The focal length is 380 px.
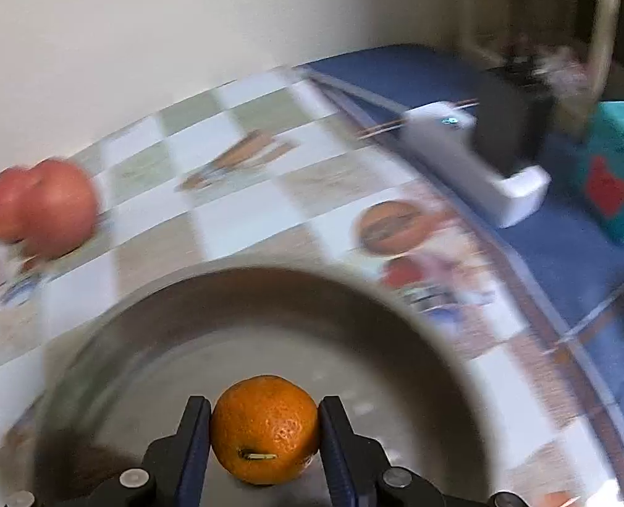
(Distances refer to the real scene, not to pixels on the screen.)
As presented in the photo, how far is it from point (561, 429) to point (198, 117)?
38.2 centimetres

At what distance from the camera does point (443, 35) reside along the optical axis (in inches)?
17.75

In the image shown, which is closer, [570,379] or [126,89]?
[570,379]

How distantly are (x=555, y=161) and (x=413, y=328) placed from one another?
23.6 centimetres

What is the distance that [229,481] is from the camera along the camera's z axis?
0.509 ft

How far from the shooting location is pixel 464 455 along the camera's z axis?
5.42 inches

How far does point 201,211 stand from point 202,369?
0.393 ft

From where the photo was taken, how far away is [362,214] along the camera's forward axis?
0.775ft

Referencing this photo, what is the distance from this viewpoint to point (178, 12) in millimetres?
316

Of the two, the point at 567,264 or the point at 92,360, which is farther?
the point at 567,264

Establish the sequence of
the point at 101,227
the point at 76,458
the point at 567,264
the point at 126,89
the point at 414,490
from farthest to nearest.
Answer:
the point at 126,89, the point at 101,227, the point at 567,264, the point at 76,458, the point at 414,490

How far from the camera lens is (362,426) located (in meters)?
0.17

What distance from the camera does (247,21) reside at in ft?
1.17

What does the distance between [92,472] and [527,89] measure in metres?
0.32

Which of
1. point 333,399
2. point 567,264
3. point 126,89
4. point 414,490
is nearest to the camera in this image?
point 414,490

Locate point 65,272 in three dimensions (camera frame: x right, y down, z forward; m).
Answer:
(-0.188, 0.009, 0.248)

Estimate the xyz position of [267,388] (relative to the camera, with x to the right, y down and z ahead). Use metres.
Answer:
(-0.012, 0.039, 0.105)

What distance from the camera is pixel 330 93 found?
353mm

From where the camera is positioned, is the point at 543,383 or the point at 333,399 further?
the point at 543,383

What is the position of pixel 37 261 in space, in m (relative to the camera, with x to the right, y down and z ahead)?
(-0.236, -0.001, 0.267)

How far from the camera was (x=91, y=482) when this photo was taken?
0.14 meters

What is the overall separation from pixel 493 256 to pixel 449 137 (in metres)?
0.10

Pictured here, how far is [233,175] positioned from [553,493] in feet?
0.99
